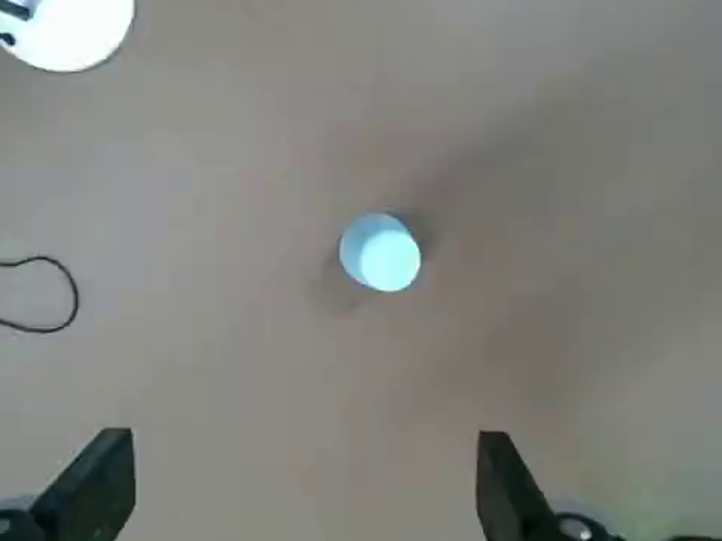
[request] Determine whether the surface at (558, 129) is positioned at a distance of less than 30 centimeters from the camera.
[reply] Nope
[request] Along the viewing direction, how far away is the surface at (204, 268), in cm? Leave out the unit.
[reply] 59.8
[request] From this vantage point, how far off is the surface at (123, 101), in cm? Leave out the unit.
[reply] 56.1
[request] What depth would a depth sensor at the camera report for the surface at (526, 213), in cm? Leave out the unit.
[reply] 64.3
